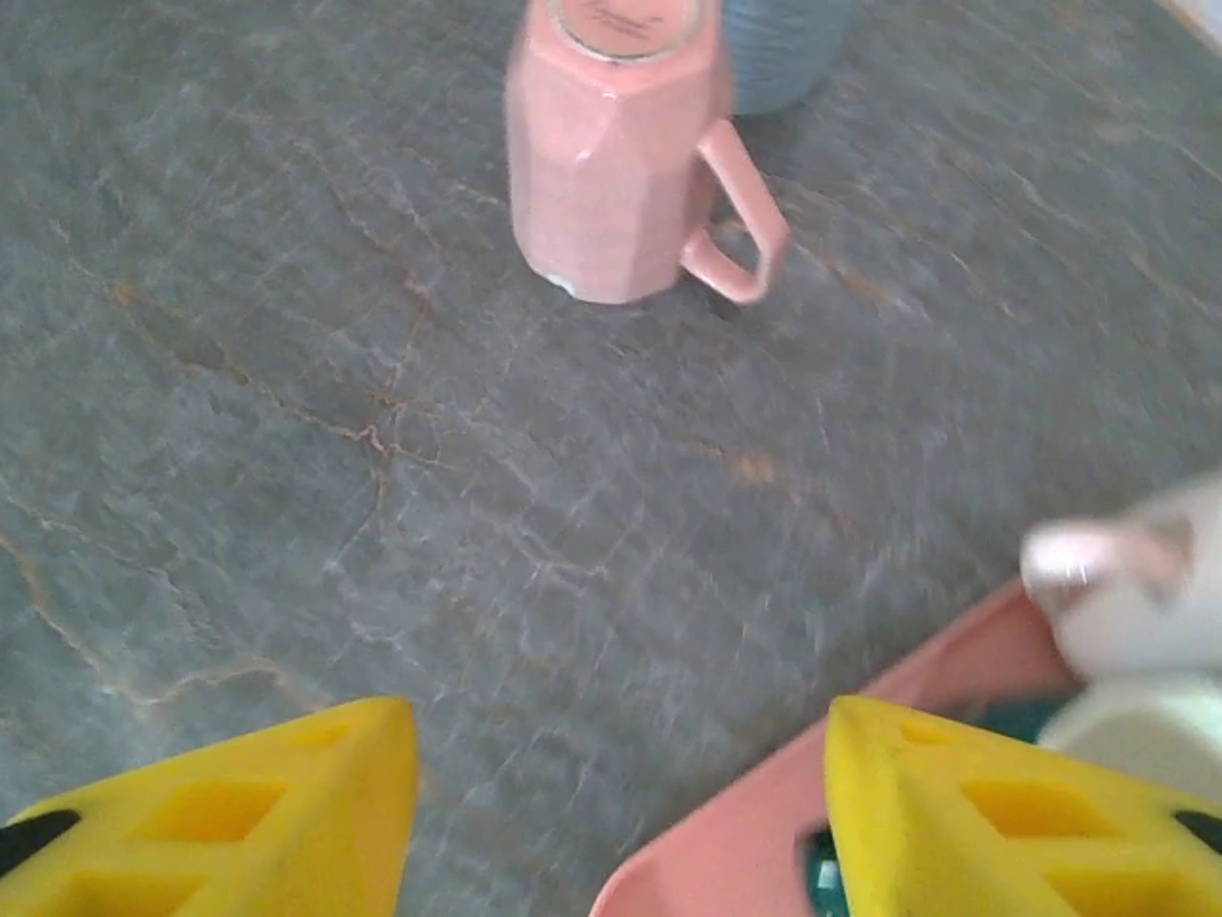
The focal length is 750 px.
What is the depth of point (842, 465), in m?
0.302
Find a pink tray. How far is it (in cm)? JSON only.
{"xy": [728, 860], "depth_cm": 25.1}
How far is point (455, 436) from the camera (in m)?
0.297
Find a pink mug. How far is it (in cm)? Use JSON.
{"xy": [625, 144], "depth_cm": 23.3}
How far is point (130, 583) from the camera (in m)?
0.273
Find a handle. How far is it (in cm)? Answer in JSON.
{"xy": [718, 148], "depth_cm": 24.6}
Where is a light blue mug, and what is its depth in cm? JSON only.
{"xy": [783, 42], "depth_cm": 31.0}
